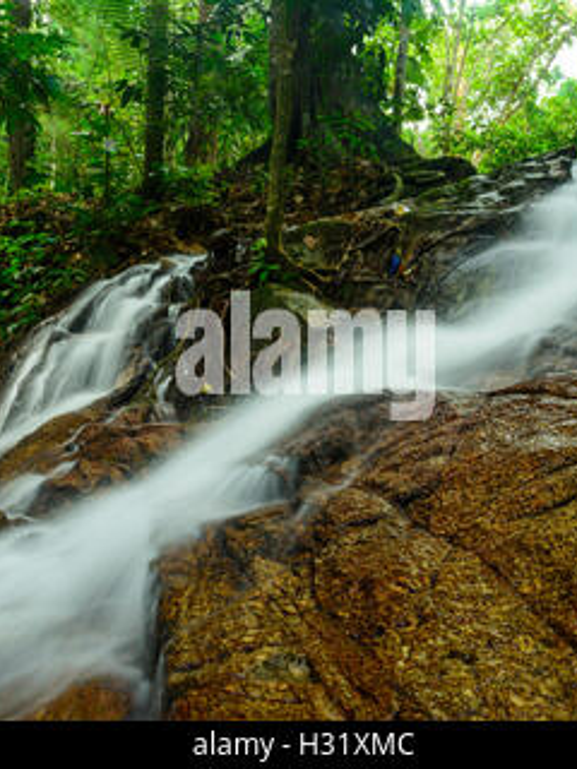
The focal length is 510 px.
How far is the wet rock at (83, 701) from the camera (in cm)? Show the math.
Edge pixels: (22, 716), (128, 715)
Real size ≈ 34.9 cm
Size in pixels = sqrt((128 - 22)^2 + (716 - 715)^2) = 106 px
Depth = focal length * real size / size in pixels = 510 * 34.9 / 106 = 167.9 cm
